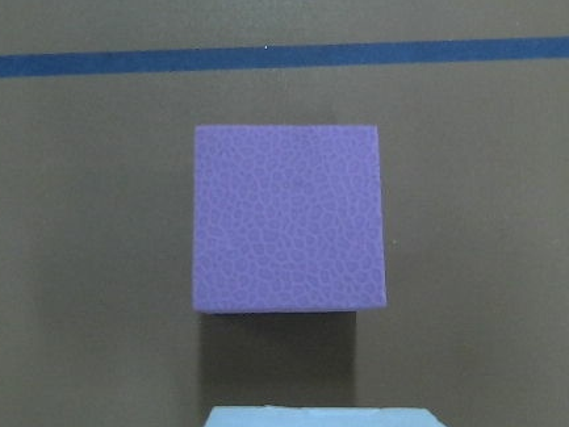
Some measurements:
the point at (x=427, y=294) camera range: 25 centimeters
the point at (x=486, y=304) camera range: 25 centimeters
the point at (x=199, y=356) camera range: 24 centimeters
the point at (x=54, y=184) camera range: 25 centimeters
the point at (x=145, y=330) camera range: 24 centimeters
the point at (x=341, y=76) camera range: 27 centimeters
